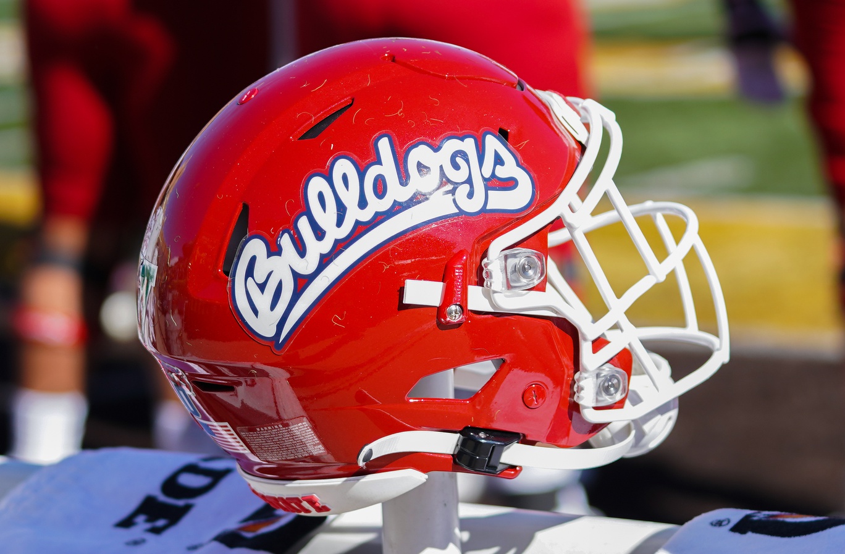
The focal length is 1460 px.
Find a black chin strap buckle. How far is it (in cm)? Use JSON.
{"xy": [483, 449], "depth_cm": 88.7}
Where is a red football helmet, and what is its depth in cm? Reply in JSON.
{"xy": [404, 280], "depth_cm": 86.2}
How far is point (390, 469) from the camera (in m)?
0.896
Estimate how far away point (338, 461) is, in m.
0.895
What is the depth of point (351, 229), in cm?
85.3
